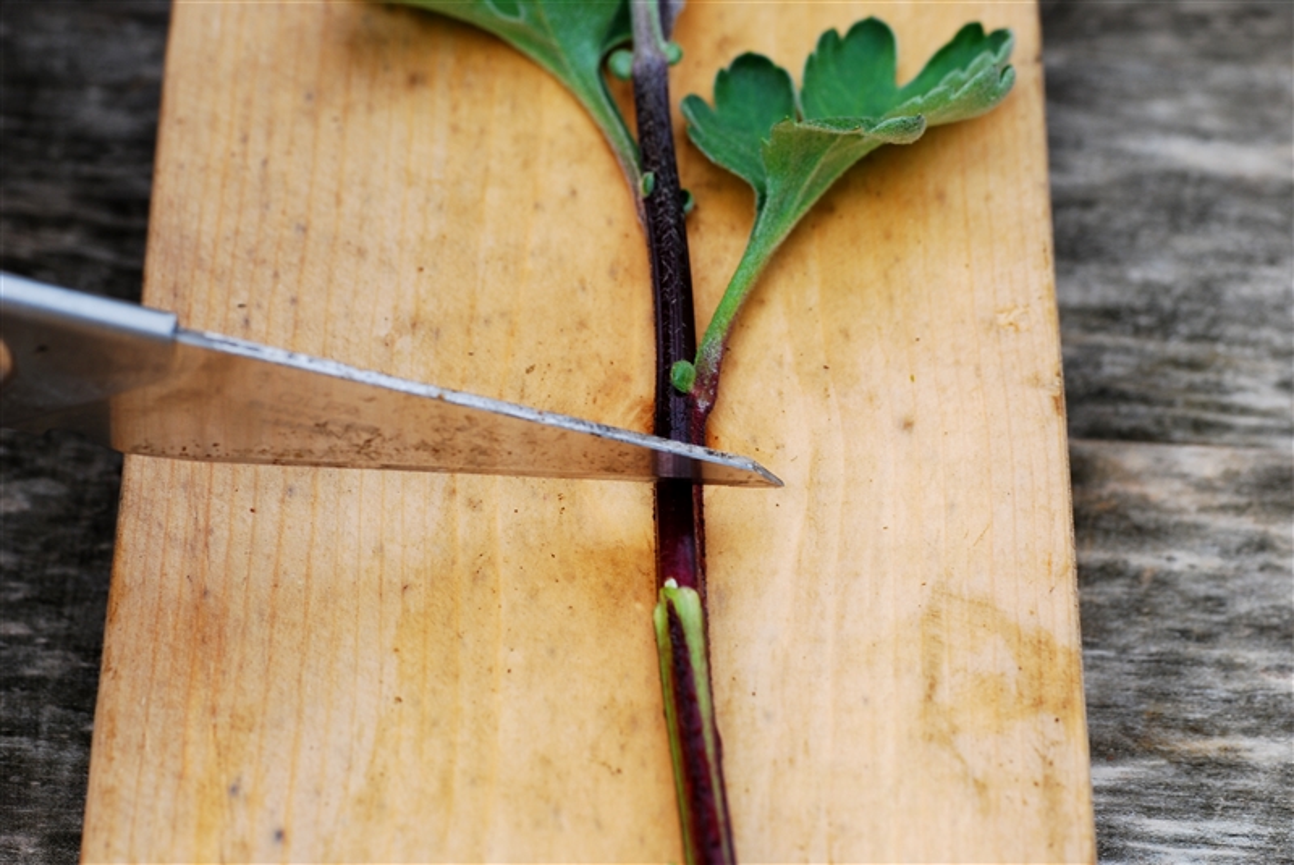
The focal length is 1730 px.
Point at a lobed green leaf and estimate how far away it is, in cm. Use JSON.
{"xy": [825, 138], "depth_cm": 16.4}
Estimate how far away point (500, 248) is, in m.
0.173
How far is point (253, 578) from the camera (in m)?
0.160
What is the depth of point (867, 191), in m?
0.175
